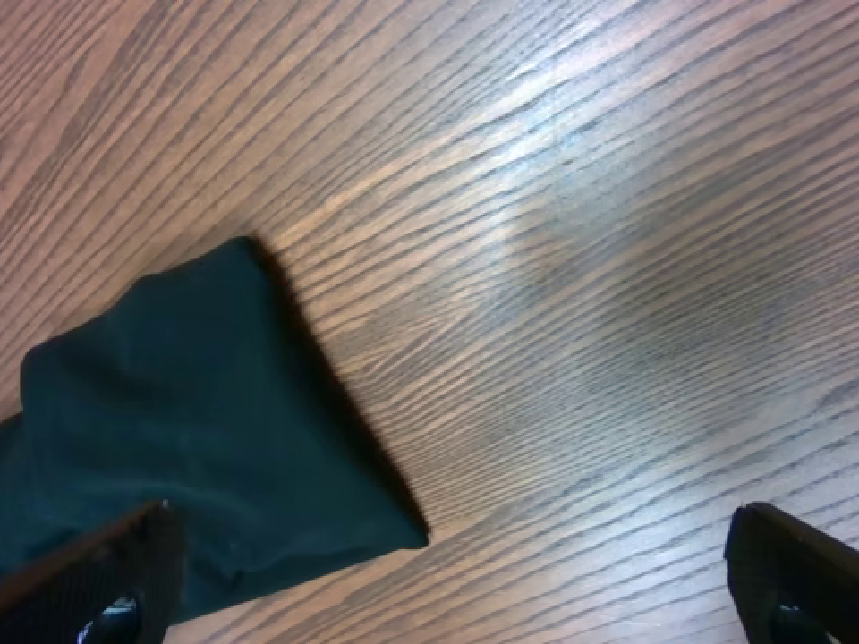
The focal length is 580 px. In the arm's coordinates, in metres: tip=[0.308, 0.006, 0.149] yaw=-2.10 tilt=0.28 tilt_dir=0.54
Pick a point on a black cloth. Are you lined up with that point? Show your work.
Black cloth: at (187, 408)
Spot straight below the gripper: (550, 296)
Offset right in the picture: about -0.173 m
Offset up in the picture: about -0.064 m
Picture right, in the arm's axes = (cos(yaw), sin(yaw)) = (cos(-2.10), sin(-2.10)) = (-0.505, -0.863)
Picture up, in the arm's axes = (-sin(yaw), cos(yaw)) = (0.863, -0.505)
Move = offset right * picture right + offset up * picture up = -0.173 * (-0.505, -0.863) + (-0.064) * (0.863, -0.505) = (0.032, 0.182) m
New position = tip + move = (0.308, 0.006) + (0.032, 0.182) = (0.340, 0.188) m
Distance to move = sqrt(0.032^2 + 0.182^2) = 0.185 m
Lined up (within 0.02 m)? 0.185 >= 0.02, so no
